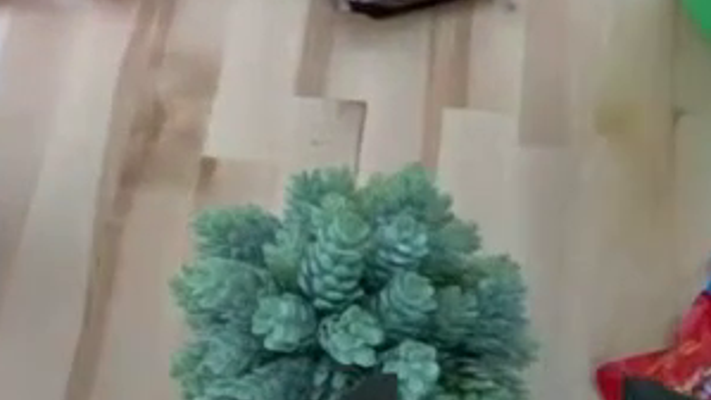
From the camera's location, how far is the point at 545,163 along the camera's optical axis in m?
0.429

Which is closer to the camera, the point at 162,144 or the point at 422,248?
the point at 422,248

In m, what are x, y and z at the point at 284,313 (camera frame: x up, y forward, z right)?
(-0.039, 0.267, -0.024)

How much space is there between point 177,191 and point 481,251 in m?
0.170

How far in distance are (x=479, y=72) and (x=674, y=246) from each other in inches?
5.93

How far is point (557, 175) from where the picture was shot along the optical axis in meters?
0.425

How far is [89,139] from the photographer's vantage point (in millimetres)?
459

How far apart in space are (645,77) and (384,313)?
27.1 centimetres

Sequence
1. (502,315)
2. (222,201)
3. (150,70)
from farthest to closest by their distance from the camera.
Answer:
(150,70) > (222,201) > (502,315)

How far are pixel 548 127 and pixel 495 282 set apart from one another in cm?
17.9

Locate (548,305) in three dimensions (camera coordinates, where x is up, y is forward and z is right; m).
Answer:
(-0.056, 0.394, 0.102)

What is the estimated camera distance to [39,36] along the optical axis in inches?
19.33

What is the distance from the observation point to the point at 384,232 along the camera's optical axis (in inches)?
10.49

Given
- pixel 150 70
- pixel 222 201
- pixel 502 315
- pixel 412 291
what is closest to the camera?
pixel 412 291

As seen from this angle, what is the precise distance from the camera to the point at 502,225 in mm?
415

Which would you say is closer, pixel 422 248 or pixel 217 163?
pixel 422 248

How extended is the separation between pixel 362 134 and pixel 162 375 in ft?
0.555

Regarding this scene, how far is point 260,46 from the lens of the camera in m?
0.476

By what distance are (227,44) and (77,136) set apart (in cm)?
10.1

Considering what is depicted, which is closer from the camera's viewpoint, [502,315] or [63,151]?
[502,315]

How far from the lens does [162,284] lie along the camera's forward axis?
418mm

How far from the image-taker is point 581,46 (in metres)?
0.459

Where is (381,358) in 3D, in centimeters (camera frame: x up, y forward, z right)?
(-5.3, 25.5, 0.9)
